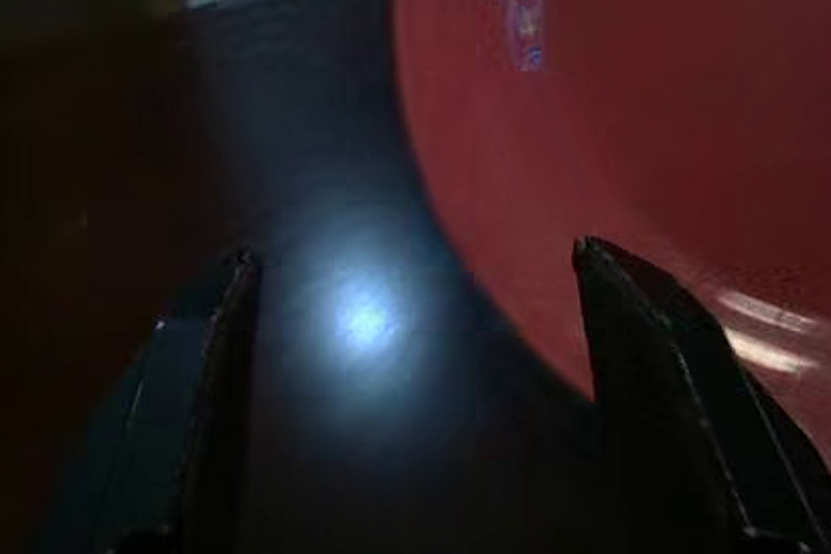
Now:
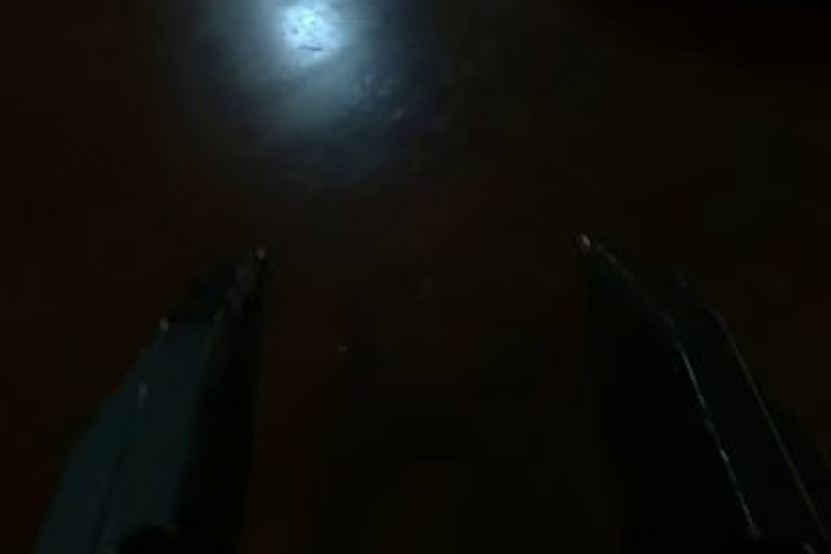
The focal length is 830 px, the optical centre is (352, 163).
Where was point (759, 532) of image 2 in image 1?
on the gripper
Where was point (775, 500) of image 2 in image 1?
on the gripper
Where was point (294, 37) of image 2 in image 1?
hidden
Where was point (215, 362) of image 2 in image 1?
on the gripper
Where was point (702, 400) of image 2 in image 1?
on the gripper
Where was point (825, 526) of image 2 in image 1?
on the gripper
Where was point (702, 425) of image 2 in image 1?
on the gripper
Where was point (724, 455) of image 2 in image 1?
on the gripper
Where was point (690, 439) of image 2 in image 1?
on the gripper
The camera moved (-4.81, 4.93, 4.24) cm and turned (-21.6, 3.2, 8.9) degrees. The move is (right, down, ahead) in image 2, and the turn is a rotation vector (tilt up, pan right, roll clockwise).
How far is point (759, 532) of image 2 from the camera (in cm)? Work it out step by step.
In image 1: it moves with the camera, so can't triangulate
Estimated depth ≈ 6.3 cm
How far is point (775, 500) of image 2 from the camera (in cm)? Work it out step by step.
In image 1: it moves with the camera, so can't triangulate
Estimated depth ≈ 6.6 cm
